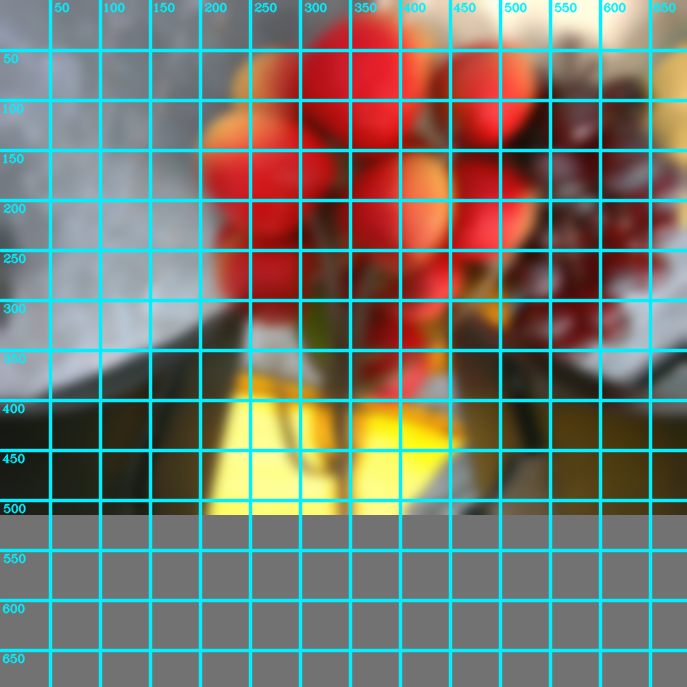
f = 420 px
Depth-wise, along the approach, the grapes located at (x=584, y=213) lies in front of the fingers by 0.040 m.
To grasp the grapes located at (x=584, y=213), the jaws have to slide right.
